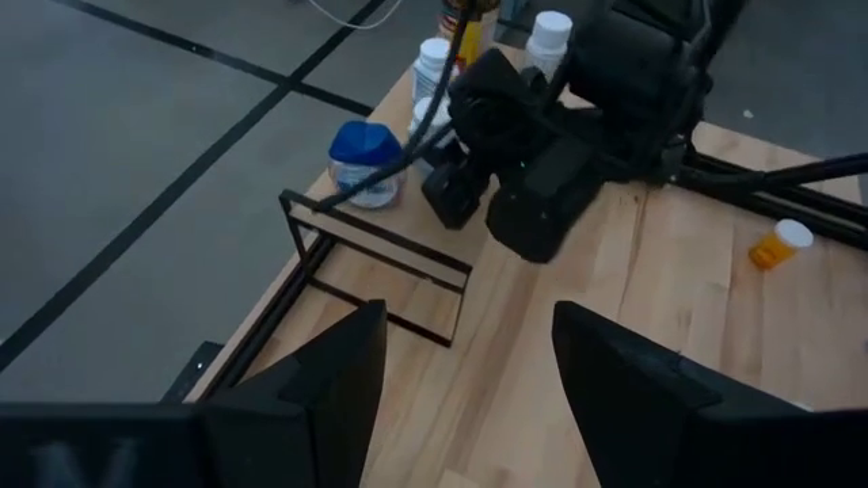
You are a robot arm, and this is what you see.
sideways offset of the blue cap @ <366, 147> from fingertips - 7.4 centimeters to the left
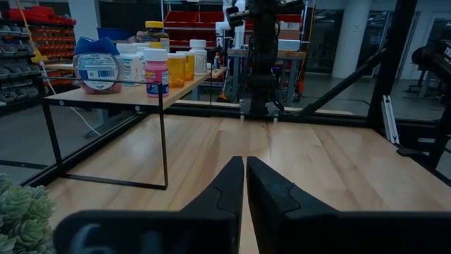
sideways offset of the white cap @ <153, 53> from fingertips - 12.7 centimeters to the left
